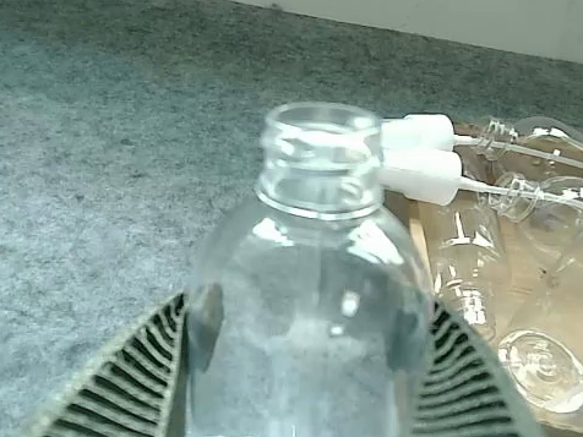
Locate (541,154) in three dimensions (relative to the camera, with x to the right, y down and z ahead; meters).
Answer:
(0.118, -0.030, 0.260)

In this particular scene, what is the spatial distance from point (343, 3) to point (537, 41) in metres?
0.159

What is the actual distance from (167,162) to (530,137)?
18.4 cm

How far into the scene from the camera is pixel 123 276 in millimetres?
241

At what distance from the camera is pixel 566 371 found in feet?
0.795

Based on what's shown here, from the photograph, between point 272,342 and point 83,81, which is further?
point 83,81

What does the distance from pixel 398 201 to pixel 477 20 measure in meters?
0.254

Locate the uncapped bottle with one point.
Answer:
(308, 251)

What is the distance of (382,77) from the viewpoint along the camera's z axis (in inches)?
15.40

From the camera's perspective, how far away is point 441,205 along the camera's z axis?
234 millimetres

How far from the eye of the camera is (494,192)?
241mm

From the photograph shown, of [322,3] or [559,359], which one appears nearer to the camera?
[559,359]

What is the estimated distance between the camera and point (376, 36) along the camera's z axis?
431 millimetres

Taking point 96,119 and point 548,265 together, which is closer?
point 548,265

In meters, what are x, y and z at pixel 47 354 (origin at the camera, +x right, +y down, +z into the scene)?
(-0.092, 0.051, 0.212)

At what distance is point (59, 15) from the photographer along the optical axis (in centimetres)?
38.0

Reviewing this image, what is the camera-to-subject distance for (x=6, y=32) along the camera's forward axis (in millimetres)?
357

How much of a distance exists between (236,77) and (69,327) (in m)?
0.204
